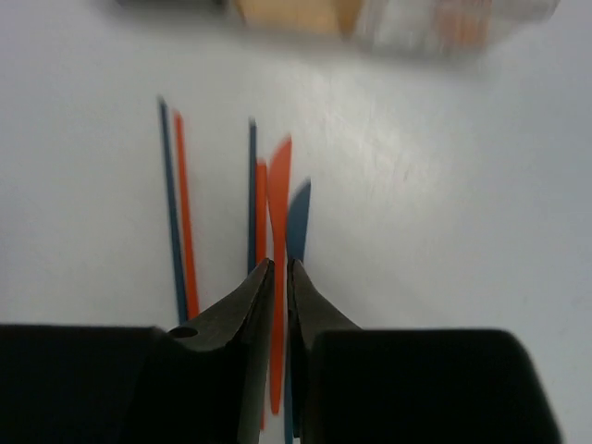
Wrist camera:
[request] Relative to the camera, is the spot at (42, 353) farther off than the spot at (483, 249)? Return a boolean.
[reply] False
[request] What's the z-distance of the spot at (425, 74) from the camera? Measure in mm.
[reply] The spot at (425, 74) lies at roughly 230 mm from the camera.
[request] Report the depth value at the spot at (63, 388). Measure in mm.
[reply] The z-distance from the camera to the spot at (63, 388) is 31 mm.
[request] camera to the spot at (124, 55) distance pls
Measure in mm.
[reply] In this image, the depth of the spot at (124, 55) is roughly 235 mm.
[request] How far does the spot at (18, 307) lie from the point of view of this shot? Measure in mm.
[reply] The camera depth at the spot at (18, 307) is 258 mm.
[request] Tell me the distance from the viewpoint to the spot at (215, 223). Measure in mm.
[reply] The camera is separated from the spot at (215, 223) by 245 mm.
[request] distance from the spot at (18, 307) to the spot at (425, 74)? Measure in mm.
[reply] distance from the spot at (18, 307) to the spot at (425, 74) is roughly 325 mm
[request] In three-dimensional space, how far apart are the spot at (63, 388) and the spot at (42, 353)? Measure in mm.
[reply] Between the spot at (63, 388) and the spot at (42, 353), the distance is 4 mm.
